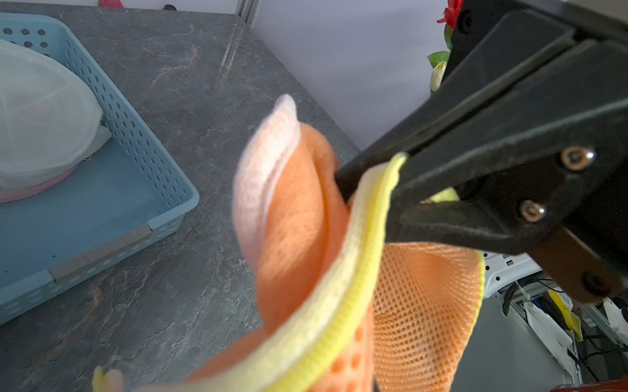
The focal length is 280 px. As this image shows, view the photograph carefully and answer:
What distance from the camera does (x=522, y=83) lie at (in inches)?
2.66

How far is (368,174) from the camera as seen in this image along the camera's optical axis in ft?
0.23

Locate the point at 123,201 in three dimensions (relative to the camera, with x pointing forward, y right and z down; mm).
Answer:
(378, -243, 7)

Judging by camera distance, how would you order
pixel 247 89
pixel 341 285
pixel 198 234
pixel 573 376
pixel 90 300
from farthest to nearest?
pixel 573 376
pixel 247 89
pixel 198 234
pixel 90 300
pixel 341 285

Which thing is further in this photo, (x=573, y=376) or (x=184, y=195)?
(x=573, y=376)

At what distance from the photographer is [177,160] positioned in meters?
0.45

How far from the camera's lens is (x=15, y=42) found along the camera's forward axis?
365mm

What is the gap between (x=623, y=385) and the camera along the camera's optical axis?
508 mm

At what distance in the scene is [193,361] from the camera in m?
0.33

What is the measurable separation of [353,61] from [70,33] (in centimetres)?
52.4

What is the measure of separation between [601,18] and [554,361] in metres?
0.93

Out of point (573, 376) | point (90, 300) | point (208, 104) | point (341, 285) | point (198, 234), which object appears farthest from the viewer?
point (573, 376)

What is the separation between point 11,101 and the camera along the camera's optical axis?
34.8 centimetres

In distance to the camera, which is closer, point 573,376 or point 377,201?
point 377,201

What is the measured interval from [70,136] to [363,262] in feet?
1.41

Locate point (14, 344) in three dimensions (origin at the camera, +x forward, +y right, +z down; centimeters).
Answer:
(26.9, -26.9, 12.6)

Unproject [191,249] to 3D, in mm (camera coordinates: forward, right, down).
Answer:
(391, -164, 69)

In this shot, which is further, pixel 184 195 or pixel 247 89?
pixel 247 89

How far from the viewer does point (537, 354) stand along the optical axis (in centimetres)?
65.7

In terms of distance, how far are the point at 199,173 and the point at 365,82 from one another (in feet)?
1.47

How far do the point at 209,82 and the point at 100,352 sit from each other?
1.517ft

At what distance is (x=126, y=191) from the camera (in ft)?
1.27

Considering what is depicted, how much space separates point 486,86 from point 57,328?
0.40 meters
